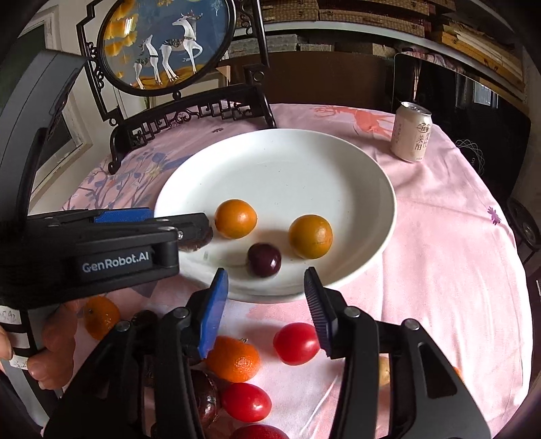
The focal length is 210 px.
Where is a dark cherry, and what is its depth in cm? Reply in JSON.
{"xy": [264, 260], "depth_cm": 15.6}
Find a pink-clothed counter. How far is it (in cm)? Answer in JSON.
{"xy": [440, 253], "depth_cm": 15.9}
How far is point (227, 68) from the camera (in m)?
0.90
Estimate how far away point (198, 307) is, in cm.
8.2
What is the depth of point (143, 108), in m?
1.14
